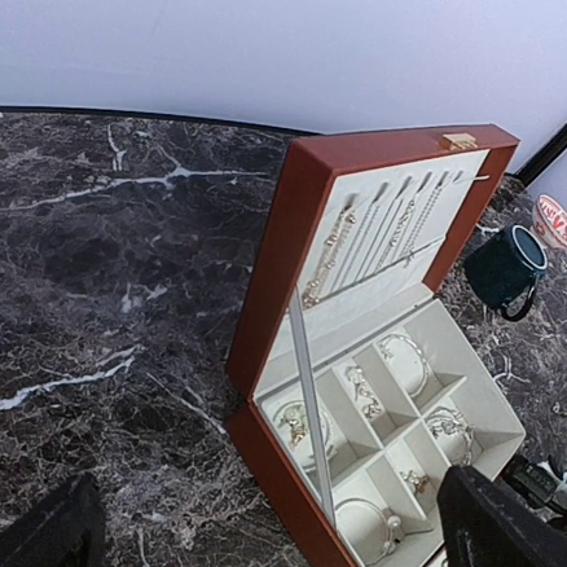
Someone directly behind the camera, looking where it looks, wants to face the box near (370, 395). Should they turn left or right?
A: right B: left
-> A: right
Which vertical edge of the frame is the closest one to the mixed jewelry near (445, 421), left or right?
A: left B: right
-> B: right
